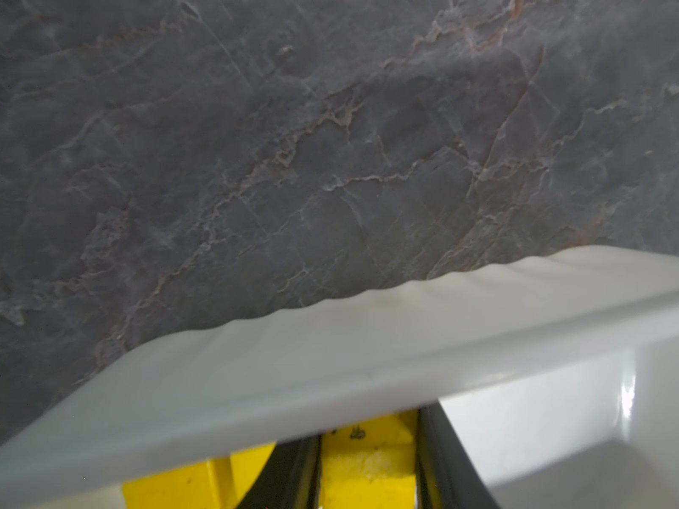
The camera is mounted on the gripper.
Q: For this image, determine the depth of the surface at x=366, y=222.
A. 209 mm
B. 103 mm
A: B
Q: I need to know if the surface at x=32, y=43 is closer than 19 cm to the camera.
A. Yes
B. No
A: A
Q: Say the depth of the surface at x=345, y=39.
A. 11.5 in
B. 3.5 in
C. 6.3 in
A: B
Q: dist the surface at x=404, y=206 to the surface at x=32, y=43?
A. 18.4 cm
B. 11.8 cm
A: B
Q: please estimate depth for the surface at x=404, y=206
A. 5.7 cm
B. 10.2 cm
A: B
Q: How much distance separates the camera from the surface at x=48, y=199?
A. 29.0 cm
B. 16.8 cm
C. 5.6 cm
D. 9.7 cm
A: D
